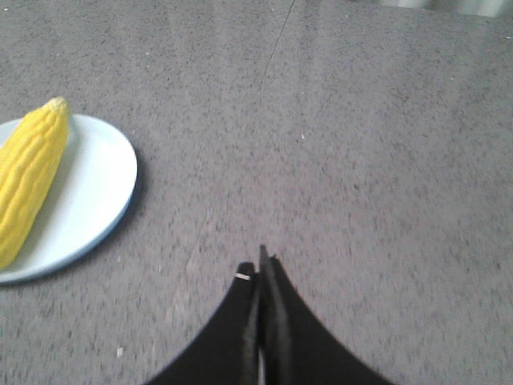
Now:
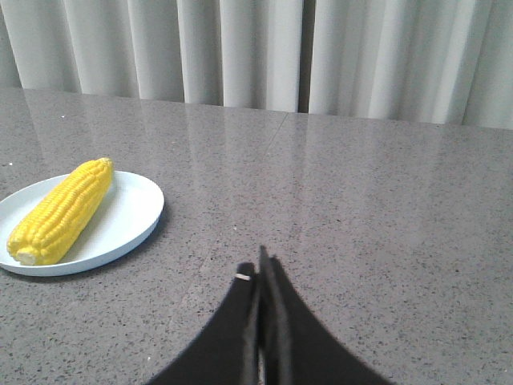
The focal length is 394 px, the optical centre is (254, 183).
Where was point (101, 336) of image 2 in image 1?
[72, 370]
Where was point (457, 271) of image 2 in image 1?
[498, 268]
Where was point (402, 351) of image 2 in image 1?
out of view
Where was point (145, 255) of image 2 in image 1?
[119, 245]
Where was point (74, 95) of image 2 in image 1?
out of view
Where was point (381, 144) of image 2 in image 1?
[413, 55]
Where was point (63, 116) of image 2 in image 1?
[6, 9]
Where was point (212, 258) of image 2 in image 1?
[201, 249]
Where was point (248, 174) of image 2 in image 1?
[245, 109]
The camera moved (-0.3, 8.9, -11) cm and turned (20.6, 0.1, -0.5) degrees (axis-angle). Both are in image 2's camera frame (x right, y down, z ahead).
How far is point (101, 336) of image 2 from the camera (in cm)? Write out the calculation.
Match in image 1: (72, 370)
Lens distortion: small
Corrected for the turn = (72, 370) rotated by (-20.6, -0.1, 0.5) degrees = (14, 589)
Disparity in y = 589 - 336 = 253 px
Pixels from centre = 589 - 183 = 406 px
Depth = (focal length * move down - pixels from centre * move ahead) / disparity = (394 * 8.9 - 406 * (-11)) / 253 = (3506.6 - (-4466)) / 253 = 7972.6 / 253 = 31.5 cm
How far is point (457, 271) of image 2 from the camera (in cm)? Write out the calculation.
Match in image 1: (498, 268)
Lens distortion: small
Corrected for the turn = (498, 268) rotated by (-20.6, -0.1, 0.5) degrees = (535, 439)
Disparity in y = 439 - 271 = 168 px
Pixels from centre = 439 - 183 = 256 px
Depth = (focal length * move down - pixels from centre * move ahead) / disparity = (394 * 8.9 - 256 * (-11)) / 168 = (3506.6 - (-2816)) / 168 = 6322.6 / 168 = 37.6 cm
